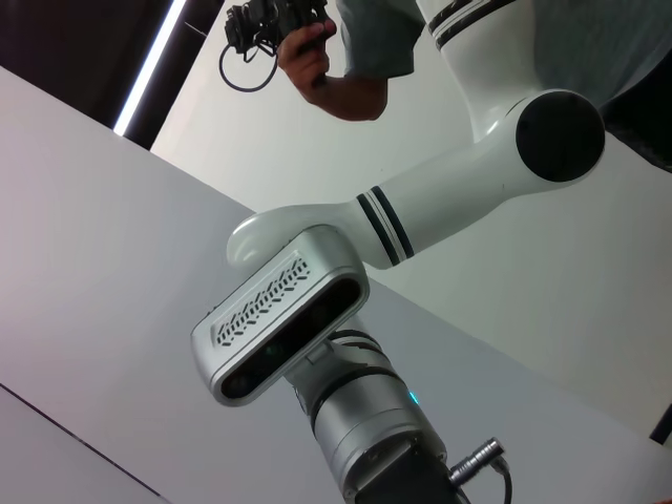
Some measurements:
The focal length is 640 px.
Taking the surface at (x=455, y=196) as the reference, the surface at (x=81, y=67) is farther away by 8.1 ft.
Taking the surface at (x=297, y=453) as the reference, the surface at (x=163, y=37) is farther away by 7.1 ft.
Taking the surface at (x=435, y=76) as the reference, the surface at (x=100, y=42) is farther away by 3.5 ft.
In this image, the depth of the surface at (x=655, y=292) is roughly 5.9 ft.
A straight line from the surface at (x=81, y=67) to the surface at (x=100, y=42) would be 0.5 ft long.
